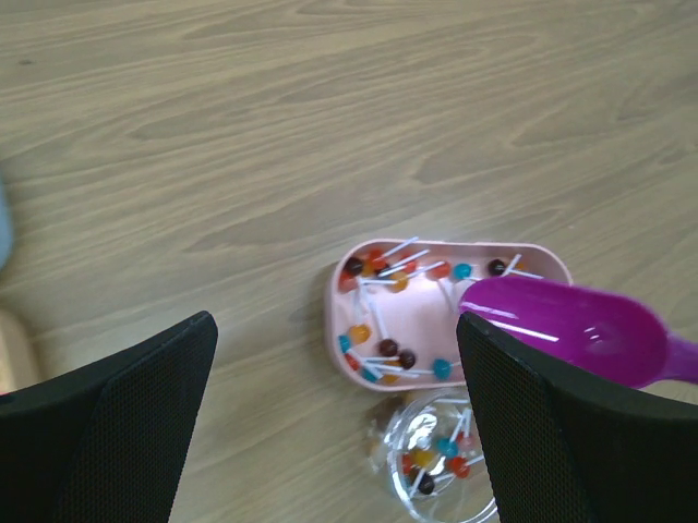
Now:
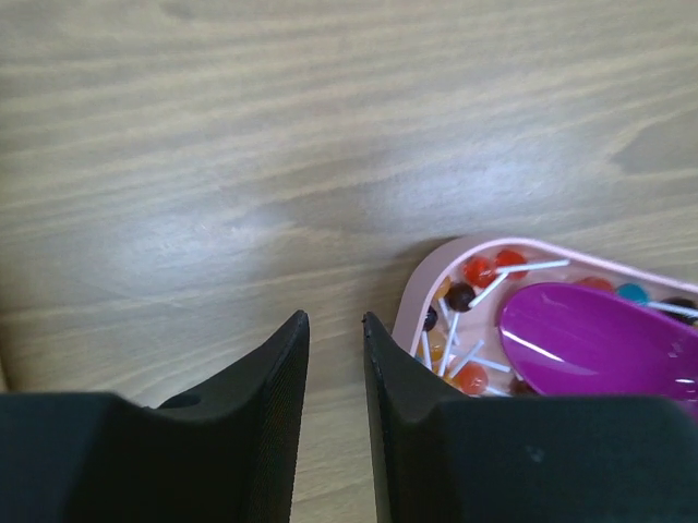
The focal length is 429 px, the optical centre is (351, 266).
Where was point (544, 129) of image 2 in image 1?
[368, 167]
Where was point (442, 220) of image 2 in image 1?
[319, 228]
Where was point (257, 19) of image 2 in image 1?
[186, 133]
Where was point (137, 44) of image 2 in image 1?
[116, 156]
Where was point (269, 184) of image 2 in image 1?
[207, 223]
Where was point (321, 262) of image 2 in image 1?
[248, 265]
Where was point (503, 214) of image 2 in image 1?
[356, 218]
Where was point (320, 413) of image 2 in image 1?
[266, 367]
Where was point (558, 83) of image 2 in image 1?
[369, 142]
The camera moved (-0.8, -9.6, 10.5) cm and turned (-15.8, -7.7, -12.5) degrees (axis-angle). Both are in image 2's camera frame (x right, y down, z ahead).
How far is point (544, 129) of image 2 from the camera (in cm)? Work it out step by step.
Match in image 1: (368, 167)
Lens distortion: small
Without the rotation = (368, 167) rotated by (15.8, 7.7, 12.5) degrees = (470, 42)
Shift in y = 42 - 129 = -87 px
Pixels from centre = 42 - 266 = -224 px
Depth = (focal length · move down - pixels from centre · move ahead) / shift = (429 · (-9.6) - (-224) · 10.5) / (-87) = (-4118.4 - (-2352)) / (-87) = -1766.4 / (-87) = 20.3 cm
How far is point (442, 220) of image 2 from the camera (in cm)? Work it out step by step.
Match in image 1: (319, 228)
Lens distortion: small
Without the rotation = (319, 228) rotated by (15.8, 7.7, 12.5) degrees = (400, 103)
Shift in y = 103 - 220 = -117 px
Pixels from centre = 103 - 266 = -163 px
Depth = (focal length · move down - pixels from centre · move ahead) / shift = (429 · (-9.6) - (-163) · 10.5) / (-117) = (-4118.4 - (-1711.5)) / (-117) = -2406.9 / (-117) = 20.6 cm
